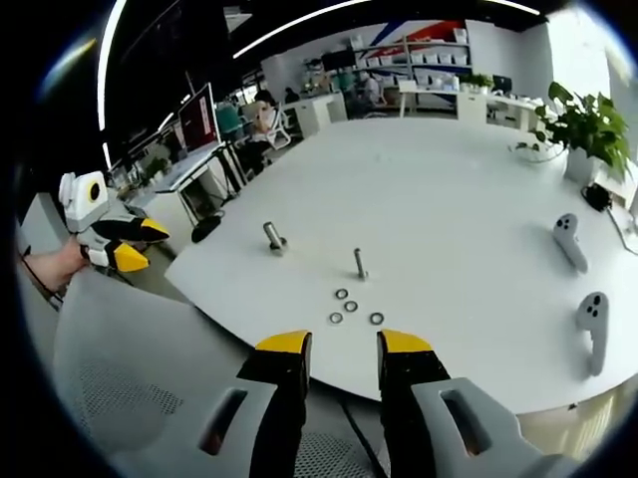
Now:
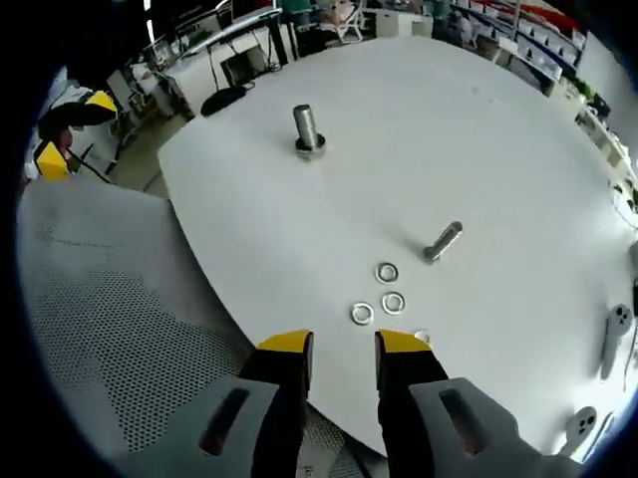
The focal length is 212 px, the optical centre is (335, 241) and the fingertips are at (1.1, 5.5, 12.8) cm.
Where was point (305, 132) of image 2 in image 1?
[273, 238]
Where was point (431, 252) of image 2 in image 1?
[361, 274]
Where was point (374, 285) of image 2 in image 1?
[336, 302]
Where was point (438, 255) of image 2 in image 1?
[365, 274]
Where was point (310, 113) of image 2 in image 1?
[272, 226]
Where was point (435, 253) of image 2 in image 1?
[363, 273]
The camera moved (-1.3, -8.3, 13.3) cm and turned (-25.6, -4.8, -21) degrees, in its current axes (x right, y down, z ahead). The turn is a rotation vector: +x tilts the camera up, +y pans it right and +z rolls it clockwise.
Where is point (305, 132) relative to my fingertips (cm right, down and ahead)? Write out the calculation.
Same point in image 1: (273, 238)
Lens distortion: too large to triangulate
Depth ≈ 20.6 cm
Right of the camera ≈ -3.2 cm
Down from the camera ≈ -11.7 cm
Offset = (right, down, depth) - fingertips = (-3.2, -11.7, 20.6) - (1.1, 5.5, 12.8) = (-4.3, -17.2, 7.8) cm
Would closing now pinch that exact spot? no
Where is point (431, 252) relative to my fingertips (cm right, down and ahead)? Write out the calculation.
Same point in image 1: (361, 274)
Lens distortion: small
Without the rotation = (361, 274) rotated by (25.6, 4.8, 21) degrees = (384, 190)
Parallax in y = 190 - 252 = -62 px
Pixels from centre = 190 - 241 = -51 px
Depth = (focal length · move down - pixels from centre · move ahead) / parallax = (212 · (-8.3) - (-51) · 13.3) / (-62) = (-1759.6 - (-678.3)) / (-62) = -1081.3 / (-62) = 17.4 cm
Right of the camera ≈ 8.4 cm
Down from the camera ≈ 1.0 cm
Offset = (right, down, depth) - fingertips = (8.4, 1.0, 17.4) - (1.1, 5.5, 12.8) = (7.3, -4.5, 4.6) cm
Would closing now pinch that exact spot? no
